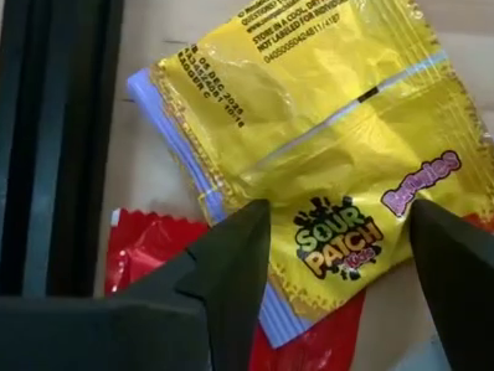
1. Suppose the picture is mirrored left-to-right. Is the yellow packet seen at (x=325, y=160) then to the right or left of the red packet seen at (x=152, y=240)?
Left
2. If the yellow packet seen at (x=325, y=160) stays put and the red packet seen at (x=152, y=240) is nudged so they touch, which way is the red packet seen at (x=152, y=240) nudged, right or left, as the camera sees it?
Right
